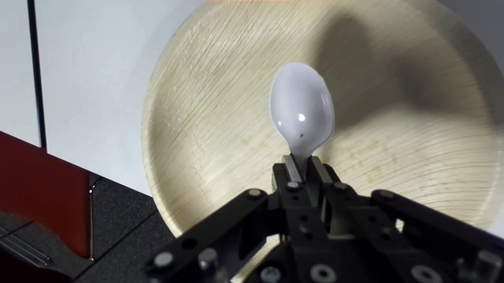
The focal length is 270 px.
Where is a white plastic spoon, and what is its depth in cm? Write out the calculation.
Pixel: (301, 103)
Endpoints: (275, 126), (329, 94)
Size in pixels = sqrt((329 - 275)^2 + (126 - 94)^2) = 63 px
Actual size ≈ 3.8 cm
Depth = focal length * actual size / size in pixels = 270 * 3.8 / 63 = 16.3 cm
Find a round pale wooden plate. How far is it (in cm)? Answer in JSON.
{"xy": [185, 118], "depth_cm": 23.4}
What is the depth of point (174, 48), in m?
0.205
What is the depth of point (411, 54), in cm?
17.0
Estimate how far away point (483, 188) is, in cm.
18.2
